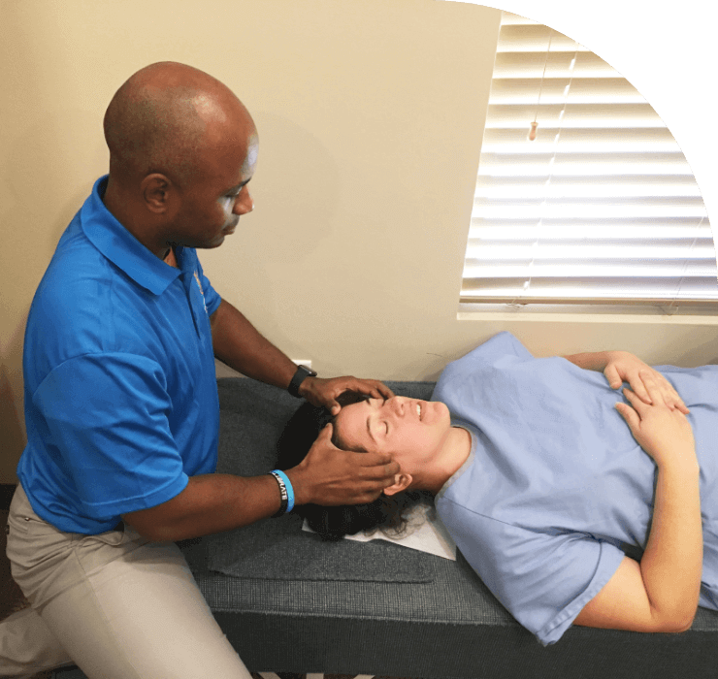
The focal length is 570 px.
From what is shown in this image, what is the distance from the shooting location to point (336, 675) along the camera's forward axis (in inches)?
70.4

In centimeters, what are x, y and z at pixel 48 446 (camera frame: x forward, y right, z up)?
(121, -66, -23)

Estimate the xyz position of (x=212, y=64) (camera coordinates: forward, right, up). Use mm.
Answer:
(1467, -381, 712)

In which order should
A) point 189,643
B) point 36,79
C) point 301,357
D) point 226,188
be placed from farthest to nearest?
point 301,357 > point 36,79 > point 189,643 > point 226,188

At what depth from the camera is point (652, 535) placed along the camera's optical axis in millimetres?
1382

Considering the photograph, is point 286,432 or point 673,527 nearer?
point 673,527

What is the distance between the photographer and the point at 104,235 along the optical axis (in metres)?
1.09

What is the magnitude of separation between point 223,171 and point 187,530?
0.75m

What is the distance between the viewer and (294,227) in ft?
5.63

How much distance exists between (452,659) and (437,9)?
1.67 metres

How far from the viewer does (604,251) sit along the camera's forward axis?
6.09 ft

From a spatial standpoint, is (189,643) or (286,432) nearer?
(189,643)

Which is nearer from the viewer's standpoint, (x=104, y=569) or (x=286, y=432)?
(x=104, y=569)

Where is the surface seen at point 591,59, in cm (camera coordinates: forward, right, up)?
(153, 63, 76)

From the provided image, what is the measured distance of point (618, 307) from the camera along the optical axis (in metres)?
1.98

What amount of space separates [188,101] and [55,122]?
0.80m

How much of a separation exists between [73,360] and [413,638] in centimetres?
108

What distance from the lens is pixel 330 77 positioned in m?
1.48

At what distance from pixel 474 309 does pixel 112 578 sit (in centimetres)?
134

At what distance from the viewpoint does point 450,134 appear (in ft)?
5.15

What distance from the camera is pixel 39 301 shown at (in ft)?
3.48

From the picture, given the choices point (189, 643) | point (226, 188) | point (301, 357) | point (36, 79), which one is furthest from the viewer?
point (301, 357)

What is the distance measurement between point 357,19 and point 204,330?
86cm
